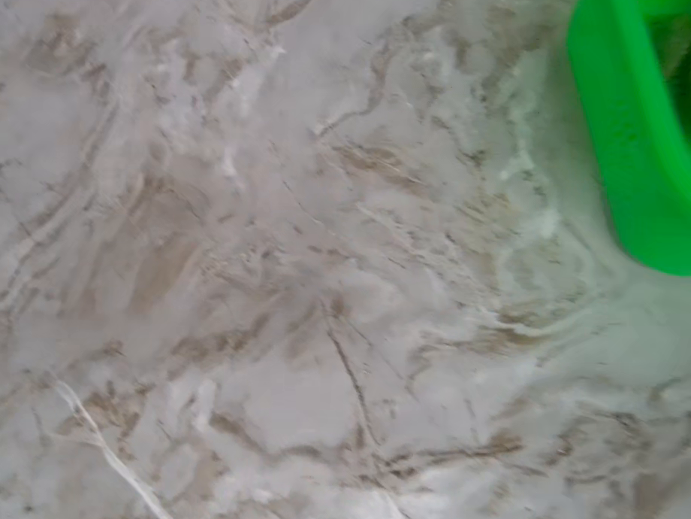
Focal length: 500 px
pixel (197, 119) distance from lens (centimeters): 38
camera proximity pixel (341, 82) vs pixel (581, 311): pixel (581, 311)
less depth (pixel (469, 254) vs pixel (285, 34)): pixel (469, 254)
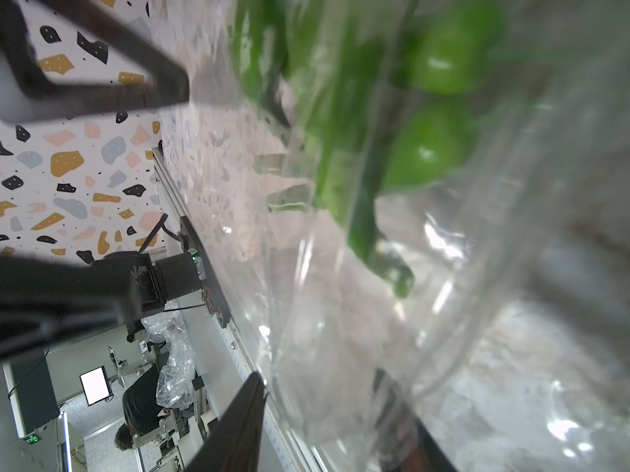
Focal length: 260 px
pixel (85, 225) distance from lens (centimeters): 60
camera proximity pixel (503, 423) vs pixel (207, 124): pixel (503, 423)
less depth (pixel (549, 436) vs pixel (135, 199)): pixel (549, 436)
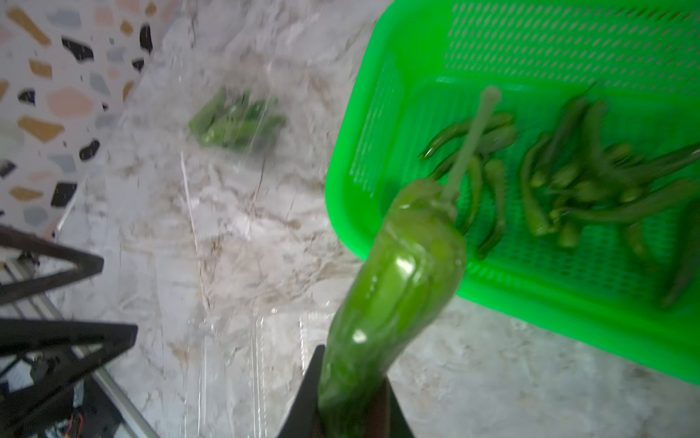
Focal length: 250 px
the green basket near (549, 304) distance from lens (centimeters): 18
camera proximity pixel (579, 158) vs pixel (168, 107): pixel (579, 158)
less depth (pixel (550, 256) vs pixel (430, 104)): pixel (550, 256)
